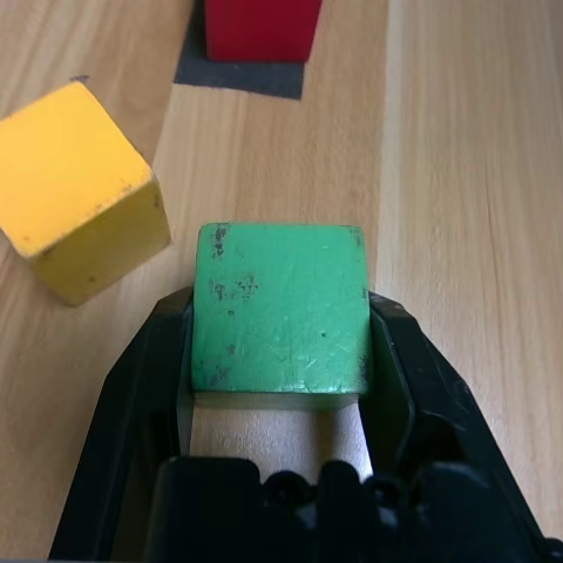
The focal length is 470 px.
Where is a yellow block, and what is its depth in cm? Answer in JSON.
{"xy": [70, 192], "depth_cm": 11.2}
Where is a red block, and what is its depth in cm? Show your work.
Pixel: (245, 29)
Endpoints: (207, 31), (314, 31)
Size in the image = 314 - 207 = 107 px
Actual size ≈ 3.9 cm
Depth = focal length · actual size / size in the image = 470 · 3.9 / 107 = 17.1 cm
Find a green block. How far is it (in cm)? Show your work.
Pixel: (282, 340)
Endpoints: (195, 315), (369, 317)
Size in the image = √((369 - 195)² + (317 - 315)²) = 174 px
Actual size ≈ 3.8 cm
Depth = focal length · actual size / size in the image = 470 · 3.8 / 174 = 10.3 cm
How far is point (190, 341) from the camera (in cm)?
9.9
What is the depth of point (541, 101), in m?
0.175
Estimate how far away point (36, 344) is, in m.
0.140
